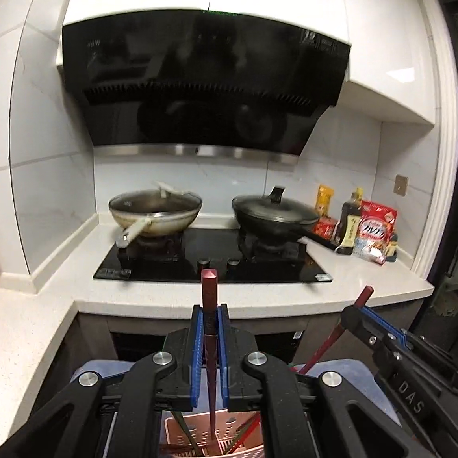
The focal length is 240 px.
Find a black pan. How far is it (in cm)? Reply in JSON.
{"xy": [275, 219], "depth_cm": 72.7}
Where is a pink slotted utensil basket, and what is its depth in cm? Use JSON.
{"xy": [249, 453], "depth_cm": 22.4}
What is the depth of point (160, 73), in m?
0.572
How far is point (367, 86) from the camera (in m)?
0.543
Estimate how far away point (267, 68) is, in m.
0.561
